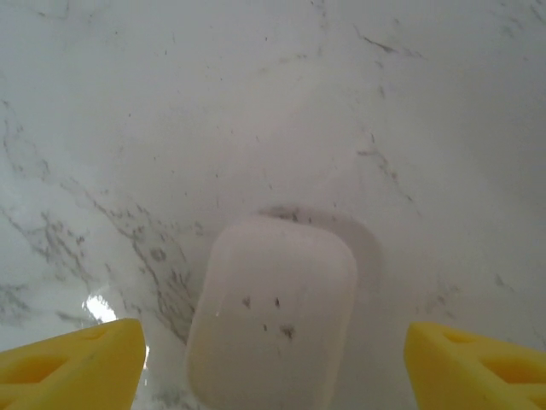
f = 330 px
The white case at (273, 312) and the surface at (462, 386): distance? 48 millimeters
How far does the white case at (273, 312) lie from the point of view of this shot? 94 millimeters
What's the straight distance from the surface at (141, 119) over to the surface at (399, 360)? 122 millimeters
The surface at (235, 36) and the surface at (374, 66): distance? 52 millimeters
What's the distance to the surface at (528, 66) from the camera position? 113 millimeters
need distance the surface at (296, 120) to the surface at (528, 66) 81 millimeters
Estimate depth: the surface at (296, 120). 118 millimeters
